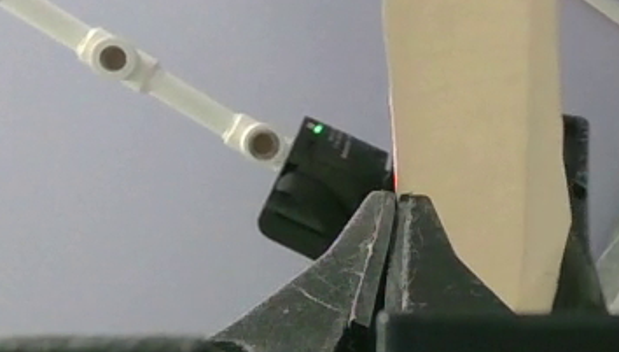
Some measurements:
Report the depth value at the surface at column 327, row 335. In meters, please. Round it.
0.08 m.
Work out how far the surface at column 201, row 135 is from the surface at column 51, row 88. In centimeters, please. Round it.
17 cm.
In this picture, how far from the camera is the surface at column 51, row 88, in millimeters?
895 mm.
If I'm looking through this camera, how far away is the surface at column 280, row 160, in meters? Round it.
0.72 m.
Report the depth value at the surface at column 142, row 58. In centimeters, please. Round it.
70 cm.
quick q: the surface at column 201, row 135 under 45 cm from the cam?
No.
